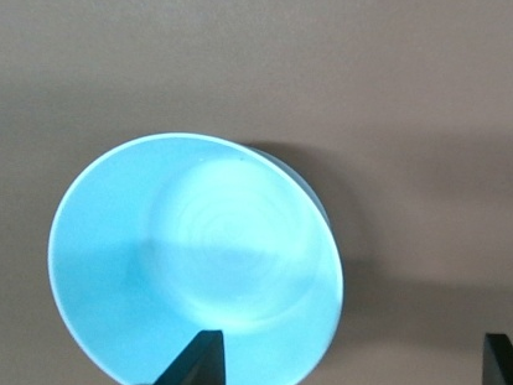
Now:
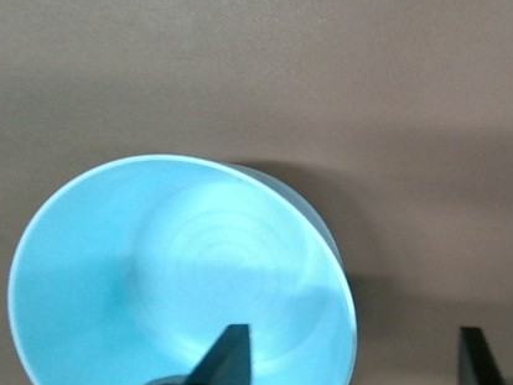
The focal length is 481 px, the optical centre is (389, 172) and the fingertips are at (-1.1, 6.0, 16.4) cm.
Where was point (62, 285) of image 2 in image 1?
[92, 253]
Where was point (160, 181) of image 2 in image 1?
[172, 159]
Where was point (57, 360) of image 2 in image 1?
[91, 318]
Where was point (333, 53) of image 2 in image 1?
[323, 48]
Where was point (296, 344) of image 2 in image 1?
[290, 305]
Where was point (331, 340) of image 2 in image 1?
[321, 304]
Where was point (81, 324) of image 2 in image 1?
[108, 289]
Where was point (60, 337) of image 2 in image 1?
[91, 299]
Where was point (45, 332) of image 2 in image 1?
[79, 295]
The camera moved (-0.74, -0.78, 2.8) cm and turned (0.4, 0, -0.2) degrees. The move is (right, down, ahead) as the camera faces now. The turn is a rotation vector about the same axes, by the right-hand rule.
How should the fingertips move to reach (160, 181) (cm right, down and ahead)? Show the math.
Match in image 1: (172, 159)
Lens distortion: small
Corrected for the turn = (172, 159) rotated by (-0.4, 0, 0.2) degrees = (172, 162)
Disparity in y = 162 - 181 = -19 px
Pixels from centre = 162 - 172 = -10 px
Depth = (focal length * move down - pixels from centre * move ahead) / disparity = (481 * (-0.78) - (-10) * 2.8) / (-19) = (-375.18 - (-28)) / (-19) = -347.18 / (-19) = 18.3 cm
Right of the camera = (x - centre x) * depth / focal length = (160 - 389) * 18.3 / 481 = -8.7 cm
Down from the camera = (y - centre y) * depth / focal length = (181 - 172) * 18.3 / 481 = 0.3 cm
Offset = (right, down, depth) - fingertips = (-8.7, 0.3, 18.3) - (-1.1, 6.0, 16.4) = (-7.6, -5.7, 1.9) cm
Between the fingers? no
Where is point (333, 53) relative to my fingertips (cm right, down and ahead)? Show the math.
Match in image 1: (323, 48)
Lens distortion: small
Corrected for the turn = (323, 48) rotated by (-0.4, 0, 0.2) degrees = (324, 51)
Disparity in x = 324 - 333 = -9 px, too small to triangulate
Depth ≈ 18.1 cm
Right of the camera = (x - centre x) * depth / focal length = (333 - 389) * 18.1 / 481 = -2.1 cm
Down from the camera = (y - centre y) * depth / focal length = (53 - 172) * 18.1 / 481 = -4.5 cm
Offset = (right, down, depth) - fingertips = (-2.1, -4.5, 18.1) - (-1.1, 6.0, 16.4) = (-1.0, -10.5, 1.7) cm
Between the fingers? no
